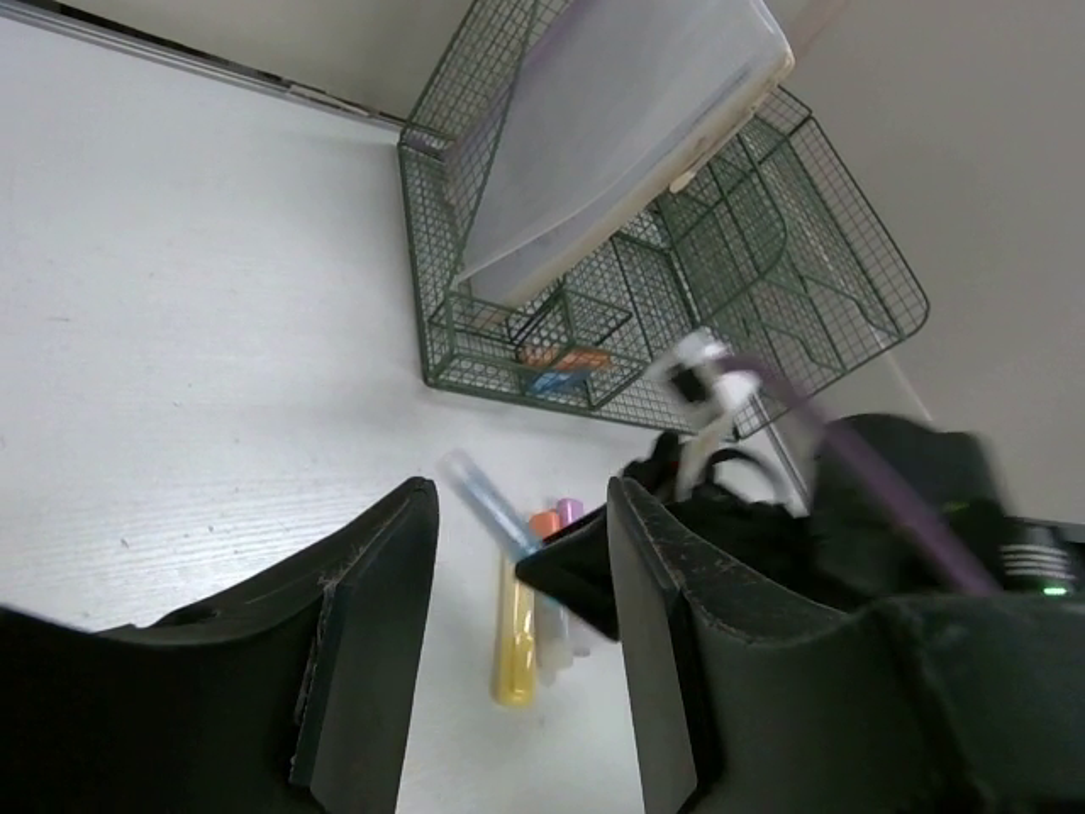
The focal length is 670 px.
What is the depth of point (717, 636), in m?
0.060
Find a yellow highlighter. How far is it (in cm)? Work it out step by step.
Position in the image: (514, 665)
Endpoints: (514, 574), (514, 706)
Span in pixels = 706 - 574 = 132 px
Actual span ≈ 9.2 cm
Depth = focal length · actual span / span in pixels = 670 · 9.2 / 132 = 46.7 cm
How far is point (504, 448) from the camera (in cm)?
54.9
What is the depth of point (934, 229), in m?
0.739
